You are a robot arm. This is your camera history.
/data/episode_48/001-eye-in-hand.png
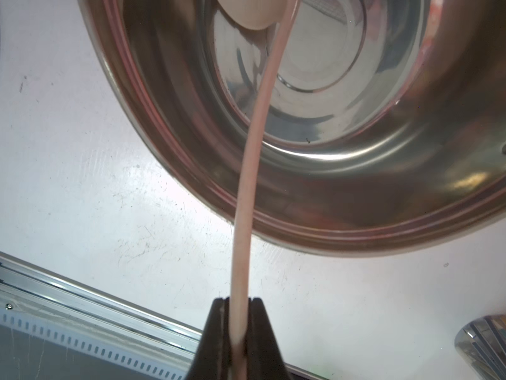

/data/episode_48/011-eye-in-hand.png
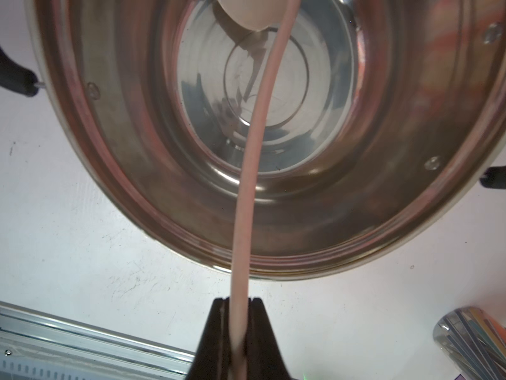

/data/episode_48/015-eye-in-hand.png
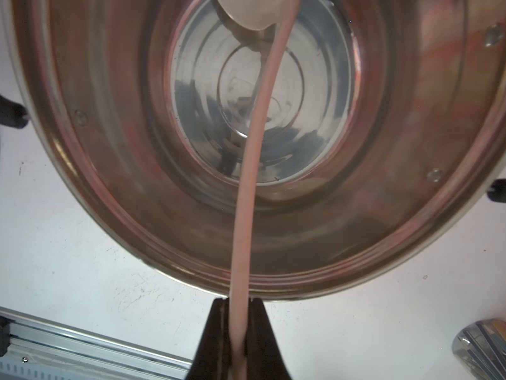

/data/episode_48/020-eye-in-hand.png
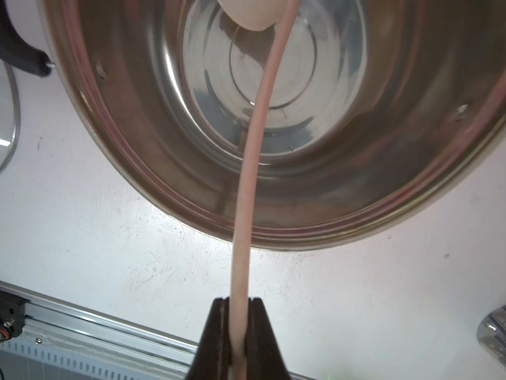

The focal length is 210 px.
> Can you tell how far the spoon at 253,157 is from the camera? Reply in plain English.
Approximately 9.6 cm.
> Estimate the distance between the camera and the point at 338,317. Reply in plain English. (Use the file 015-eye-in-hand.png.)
30.9 cm or so.
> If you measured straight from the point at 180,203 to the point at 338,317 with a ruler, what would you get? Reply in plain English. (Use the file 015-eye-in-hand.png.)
Estimated: 27.5 cm.
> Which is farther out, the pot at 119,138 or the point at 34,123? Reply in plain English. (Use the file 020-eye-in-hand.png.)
The point at 34,123 is more distant.
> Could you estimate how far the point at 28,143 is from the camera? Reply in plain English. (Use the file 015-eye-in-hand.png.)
22.5 cm, roughly.
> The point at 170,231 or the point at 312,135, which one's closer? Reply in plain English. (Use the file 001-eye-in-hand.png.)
That would be the point at 312,135.
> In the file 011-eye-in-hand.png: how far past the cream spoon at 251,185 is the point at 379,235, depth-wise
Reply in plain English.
Depth difference is 5.9 cm.
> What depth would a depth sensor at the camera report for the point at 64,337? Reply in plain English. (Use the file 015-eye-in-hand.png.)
It's about 31.3 cm away.
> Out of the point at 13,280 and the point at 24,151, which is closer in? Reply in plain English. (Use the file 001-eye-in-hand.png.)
The point at 24,151, by the look of it.
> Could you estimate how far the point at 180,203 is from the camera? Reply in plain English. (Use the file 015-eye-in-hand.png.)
I'd estimate 17.9 cm.
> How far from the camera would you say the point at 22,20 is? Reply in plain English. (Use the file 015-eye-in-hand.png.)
10.3 cm or so.
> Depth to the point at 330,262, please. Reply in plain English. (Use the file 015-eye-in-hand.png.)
About 15.0 cm from the camera.
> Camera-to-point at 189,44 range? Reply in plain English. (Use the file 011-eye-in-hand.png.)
It's roughly 20.3 cm from the lens.
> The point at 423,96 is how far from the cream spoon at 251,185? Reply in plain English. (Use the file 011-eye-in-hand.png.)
approx 15.4 cm
